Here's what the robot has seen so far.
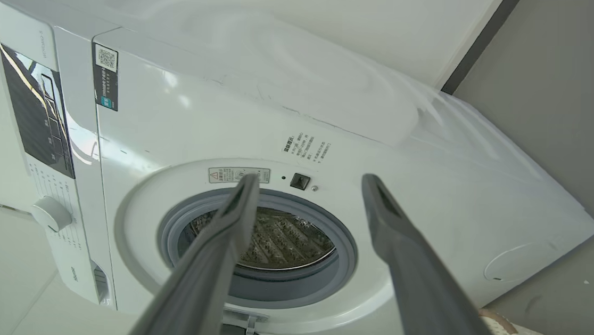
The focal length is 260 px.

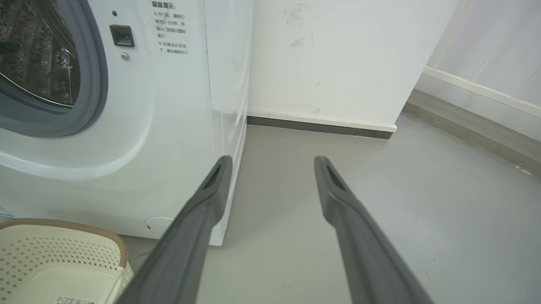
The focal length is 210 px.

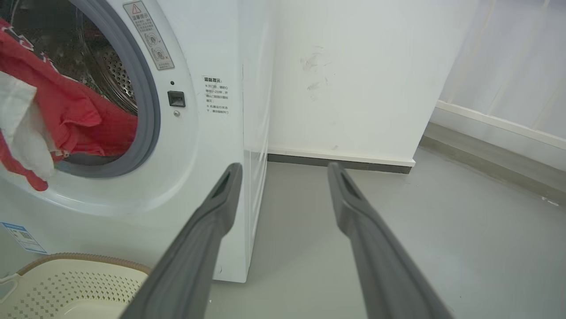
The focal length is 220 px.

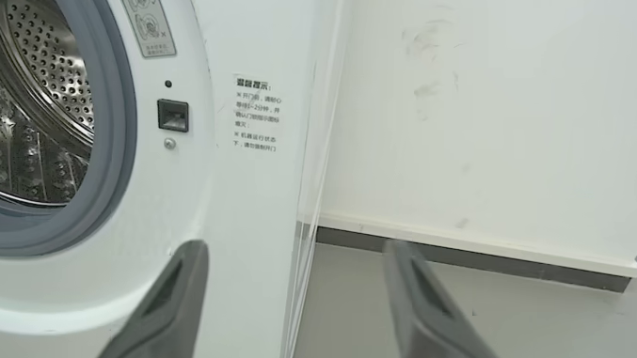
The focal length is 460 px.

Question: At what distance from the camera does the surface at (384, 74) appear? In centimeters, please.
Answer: 89.1 centimetres

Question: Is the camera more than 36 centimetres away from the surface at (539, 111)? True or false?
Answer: true

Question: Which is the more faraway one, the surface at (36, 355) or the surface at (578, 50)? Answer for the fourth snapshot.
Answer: the surface at (578, 50)

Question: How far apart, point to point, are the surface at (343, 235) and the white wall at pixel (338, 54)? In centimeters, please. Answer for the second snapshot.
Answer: 81.4 centimetres

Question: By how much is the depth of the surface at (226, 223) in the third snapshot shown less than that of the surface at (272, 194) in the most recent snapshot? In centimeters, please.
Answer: 25.1 centimetres

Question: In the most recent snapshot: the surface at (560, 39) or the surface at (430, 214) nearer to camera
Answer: the surface at (560, 39)

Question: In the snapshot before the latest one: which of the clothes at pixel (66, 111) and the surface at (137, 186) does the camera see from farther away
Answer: the surface at (137, 186)

